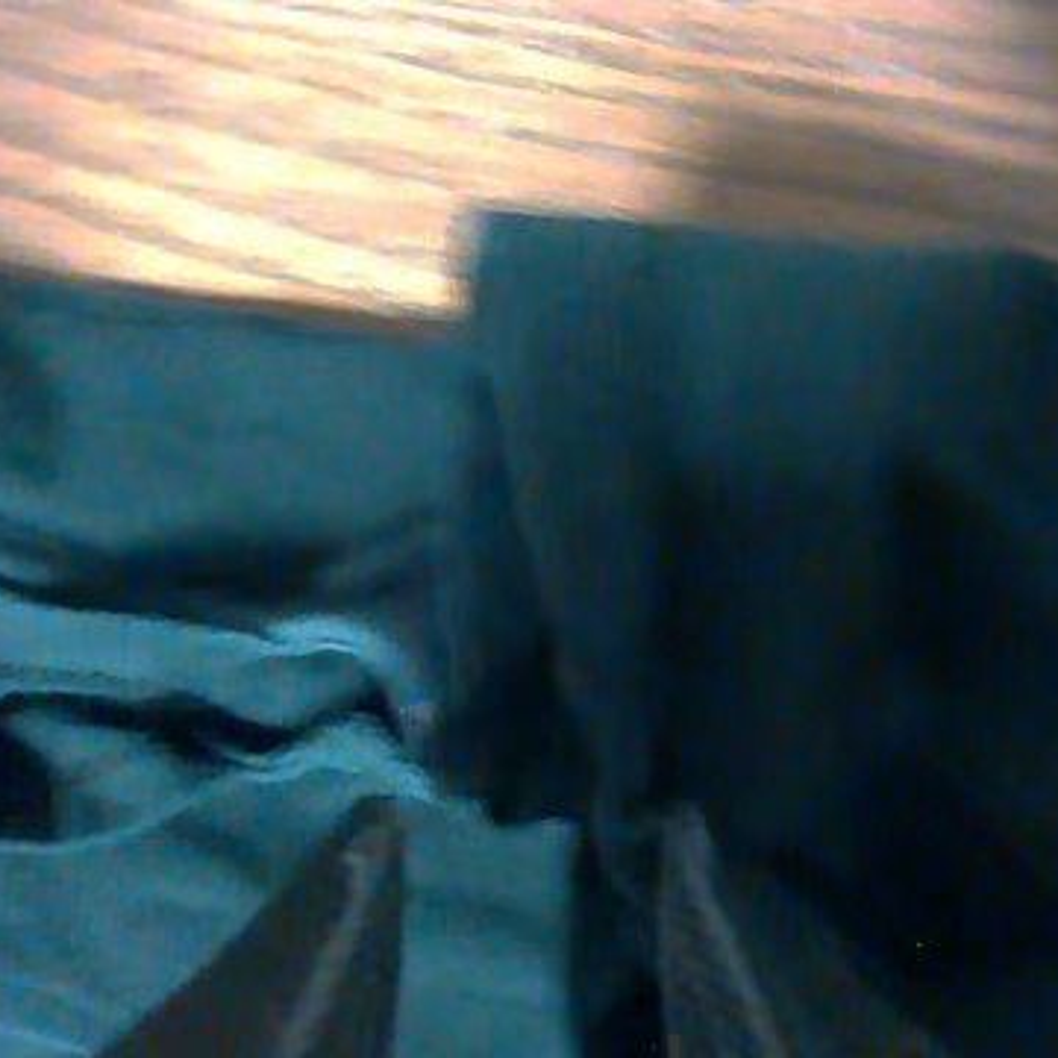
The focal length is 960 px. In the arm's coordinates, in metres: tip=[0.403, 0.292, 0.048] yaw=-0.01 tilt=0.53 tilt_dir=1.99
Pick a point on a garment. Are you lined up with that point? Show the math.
Garment: at (871, 548)
Going straight down, the gripper lands at: (610, 775)
Gap right in the image ~ 0.038 m
Gap up in the image ~ 0.034 m
Image right, in the arm's axes = (cos(yaw), sin(yaw)) = (cos(-0.01), sin(-0.01)) = (1.000, -0.010)
Image up, in the arm's axes = (-sin(yaw), cos(yaw)) = (0.010, 1.000)
Move = gap right * image right + gap up * image up = 0.038 * (1.000, -0.010) + 0.034 * (0.010, 1.000) = (0.038, 0.034) m
New position = tip + move = (0.403, 0.292) + (0.038, 0.034) = (0.441, 0.326) m
Length of the move = sqrt(0.038**2 + 0.034**2) = 0.051 m
Lined up (within 0.02 m)? 0.051 >= 0.02, so no
